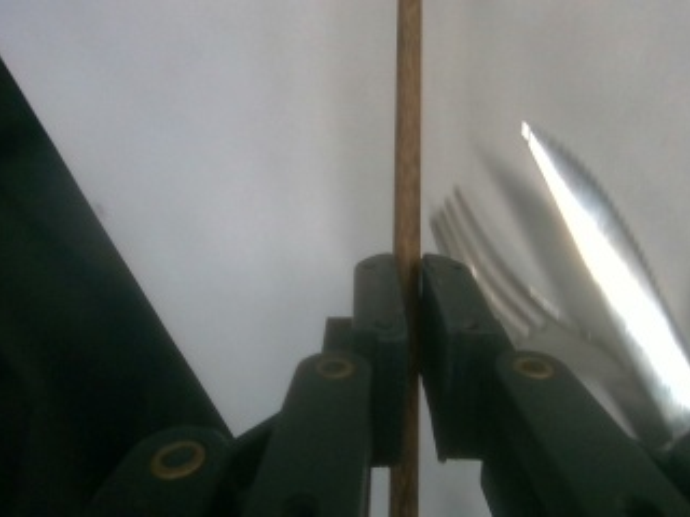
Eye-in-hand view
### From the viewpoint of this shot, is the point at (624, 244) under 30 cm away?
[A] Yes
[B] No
[A]

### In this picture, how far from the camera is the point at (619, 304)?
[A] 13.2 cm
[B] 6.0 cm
[A]

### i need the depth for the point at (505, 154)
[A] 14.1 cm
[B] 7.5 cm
[A]

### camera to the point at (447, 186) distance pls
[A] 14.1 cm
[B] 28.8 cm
[A]

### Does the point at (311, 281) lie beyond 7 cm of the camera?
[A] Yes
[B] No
[A]

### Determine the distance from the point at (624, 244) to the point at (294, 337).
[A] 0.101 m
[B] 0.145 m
[A]

